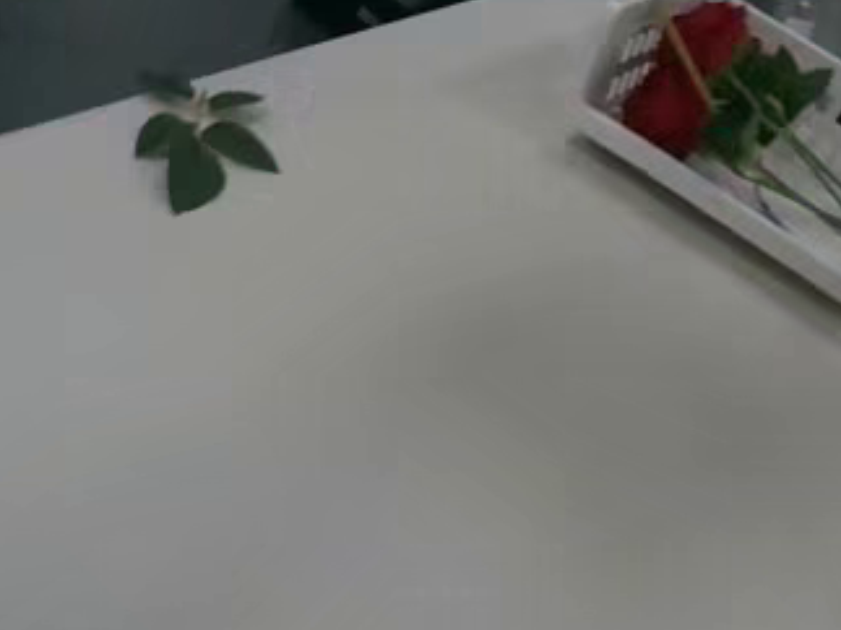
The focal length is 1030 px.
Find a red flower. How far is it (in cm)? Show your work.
Location: (667, 108)
Edges: (642, 86), (698, 136)
Span in the image = sqrt((698 - 642)^2 + (136 - 86)^2) = 75 px
True span: about 7.0 cm
Depth = focal length * true span / span in the image = 1030 * 7.0 / 75 = 96.1 cm
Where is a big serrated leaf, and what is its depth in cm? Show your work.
Location: (235, 144)
Edges: (206, 127), (273, 161)
Span in the image = sqrt((273 - 206)^2 + (161 - 127)^2) = 75 px
True span: about 5.2 cm
Depth = focal length * true span / span in the image = 1030 * 5.2 / 75 = 71.4 cm
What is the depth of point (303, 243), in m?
0.673
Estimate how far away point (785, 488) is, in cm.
67.6
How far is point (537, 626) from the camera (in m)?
0.518
